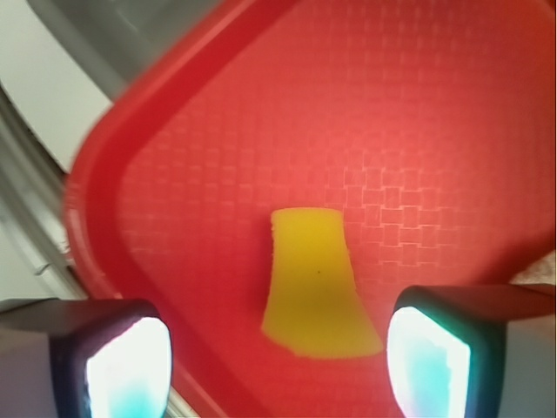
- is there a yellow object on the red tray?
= Yes, there's a yellow piece lying on the red tray.
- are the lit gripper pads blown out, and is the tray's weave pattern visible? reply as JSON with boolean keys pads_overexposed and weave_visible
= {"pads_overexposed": true, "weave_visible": true}
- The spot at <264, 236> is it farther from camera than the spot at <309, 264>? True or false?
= True
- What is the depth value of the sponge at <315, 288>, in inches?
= 3.9
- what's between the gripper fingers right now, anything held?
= nothing, gripper is empty
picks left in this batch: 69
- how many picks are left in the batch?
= 69 picks
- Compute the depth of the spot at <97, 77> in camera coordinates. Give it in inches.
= 5.4
